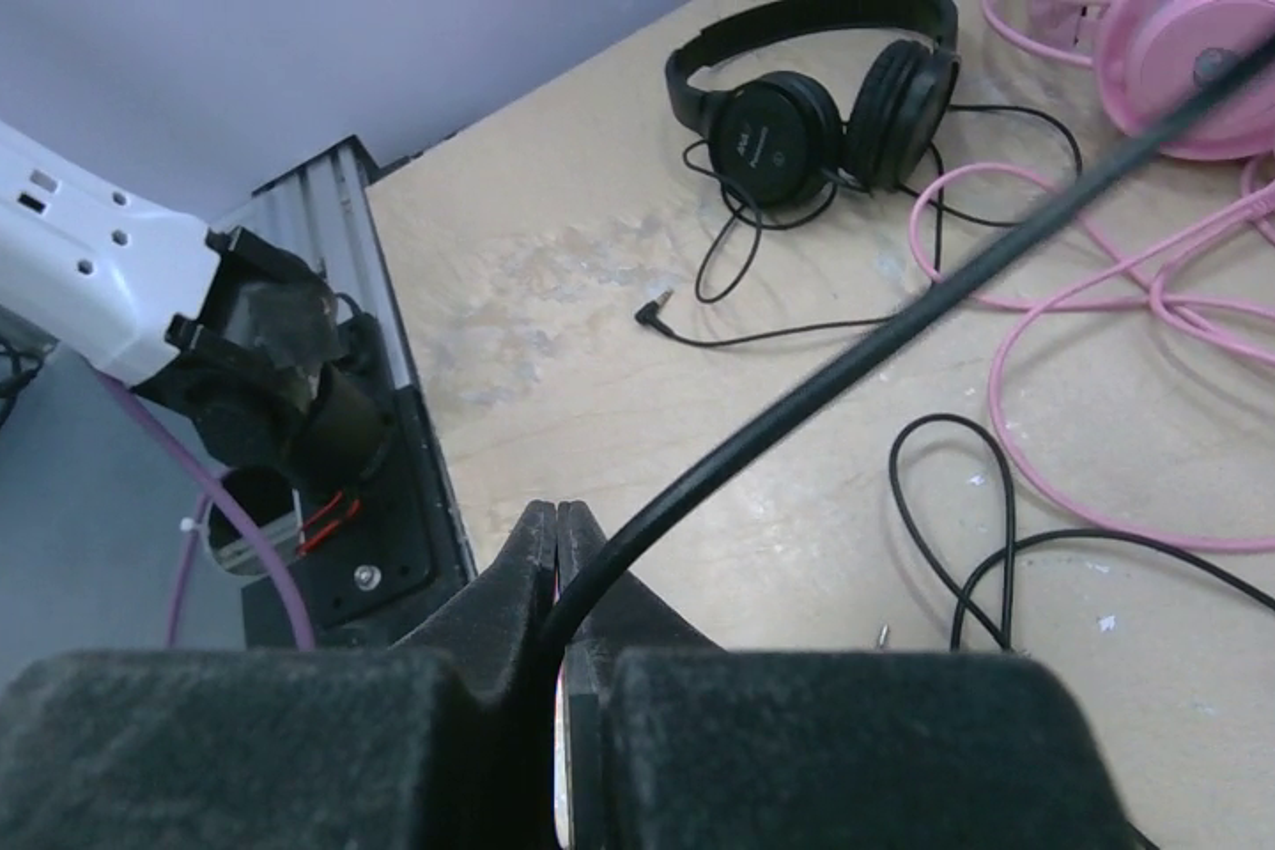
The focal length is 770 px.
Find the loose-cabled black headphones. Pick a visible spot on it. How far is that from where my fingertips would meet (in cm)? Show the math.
Where the fingertips would meet: pixel (556, 516), depth ≈ 15.0 cm
Loose-cabled black headphones: pixel (767, 124), depth ≈ 39.6 cm
Ahead = object depth − fingertip depth = 39.6 − 15.0 = 24.6 cm
Right of the fingertips ≈ 10.6 cm
Down from the fingertips ≈ -17.7 cm
Straight-line distance = √(ahead² + right² + down²) = √(24.6² + 10.6² + (-17.7)²) = 32.1 cm
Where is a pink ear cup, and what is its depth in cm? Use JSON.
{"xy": [1167, 39], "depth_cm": 31.8}
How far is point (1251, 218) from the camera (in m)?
0.33
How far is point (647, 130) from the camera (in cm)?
50.3
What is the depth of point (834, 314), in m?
0.39
